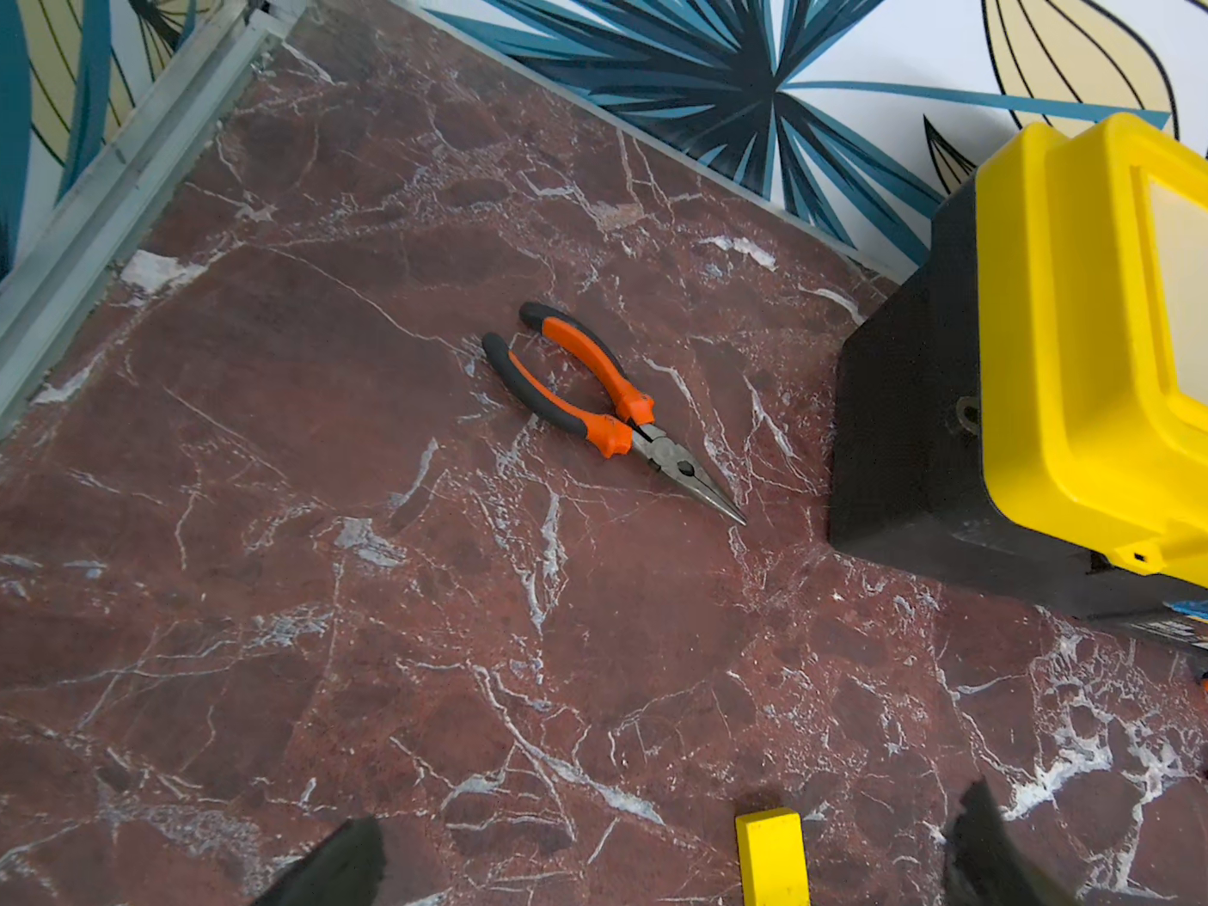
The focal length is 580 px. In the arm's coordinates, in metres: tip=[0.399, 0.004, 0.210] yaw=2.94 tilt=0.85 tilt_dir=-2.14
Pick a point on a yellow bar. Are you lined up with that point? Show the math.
Yellow bar: at (767, 832)
Going straight down, the gripper lands at: (505, 759)
Gap right in the picture ≈ 0.125 m
Gap up in the picture ≈ -0.034 m
Picture right, in the arm's axes = (cos(yaw), sin(yaw)) = (cos(2.94), sin(2.94)) = (-0.980, 0.200)
Picture up, in the arm's axes = (-sin(yaw), cos(yaw)) = (-0.200, -0.980)
Move = gap right × picture right + gap up × picture up = 0.125 × (-0.980, 0.200) + (-0.034) × (-0.200, -0.980) = (-0.116, 0.058) m
Goal = tip + move = (0.399, 0.004) + (-0.116, 0.058) = (0.283, 0.062) m
Distance to move = √((-0.116)² + 0.058²) = 0.130 m
Lined up (within 0.02 m)? 0.130 ≥ 0.02, so no
